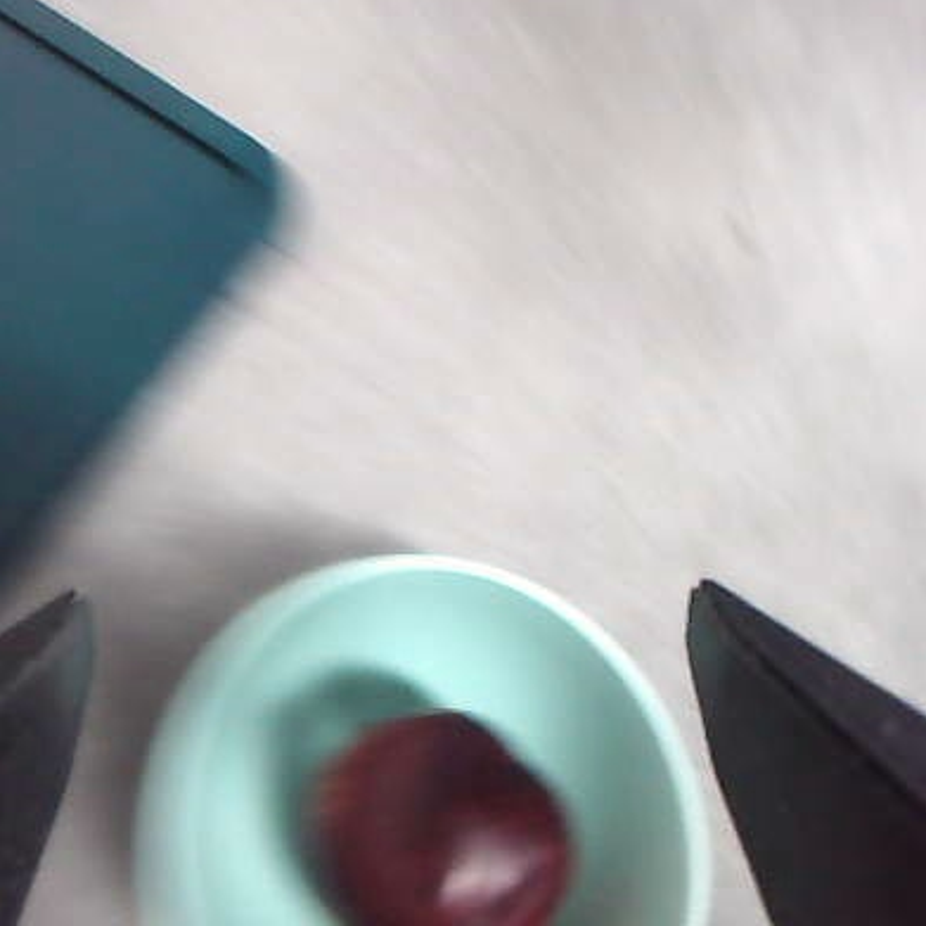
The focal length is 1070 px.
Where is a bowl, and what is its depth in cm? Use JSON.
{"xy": [238, 740], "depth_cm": 28.4}
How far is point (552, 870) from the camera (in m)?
0.241
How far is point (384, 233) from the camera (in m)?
0.364
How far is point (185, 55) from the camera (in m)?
0.381
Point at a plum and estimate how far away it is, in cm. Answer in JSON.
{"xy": [446, 822], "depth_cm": 23.4}
